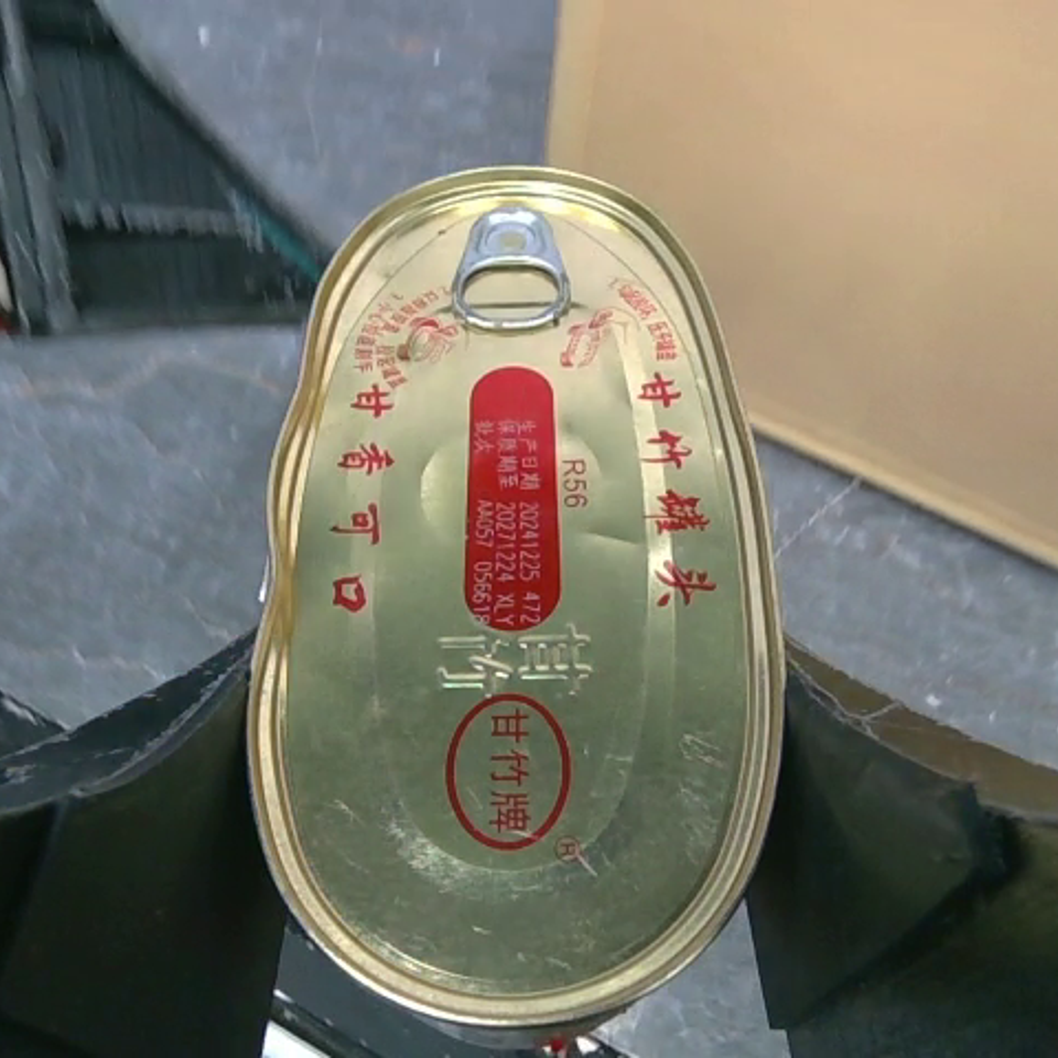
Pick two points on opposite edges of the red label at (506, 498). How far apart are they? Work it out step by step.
Actual size ~ 1.2 cm
Edges: (469, 497), (557, 500)
Apparent size = sqrt((557 - 469)**2 + (500 - 497)**2) = 88 px
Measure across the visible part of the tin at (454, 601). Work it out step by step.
Actual size ~ 6.6 cm
Edges: (267, 592), (777, 619)
Apparent size = sqrt((777 - 267)**2 + (619 - 592)**2) = 511 px
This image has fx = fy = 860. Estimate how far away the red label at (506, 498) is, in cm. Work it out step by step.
Distance from the camera = focal length * actual size / apparent size = 860 * 1.2 / 88 = 11.7 cm
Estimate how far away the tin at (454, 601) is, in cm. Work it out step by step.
Distance from the camera = focal length * actual size / apparent size = 860 * 6.6 / 511 = 11.1 cm
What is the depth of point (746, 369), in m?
0.394
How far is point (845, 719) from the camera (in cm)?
9.2
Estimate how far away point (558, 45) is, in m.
0.298
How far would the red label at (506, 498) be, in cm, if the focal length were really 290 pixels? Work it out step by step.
Distance from the camera = focal length * actual size / apparent size = 290 * 1.2 / 88 = 4.0 cm
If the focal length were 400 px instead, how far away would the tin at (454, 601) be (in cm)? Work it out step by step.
Distance from the camera = focal length * actual size / apparent size = 400 * 6.6 / 511 = 5.2 cm
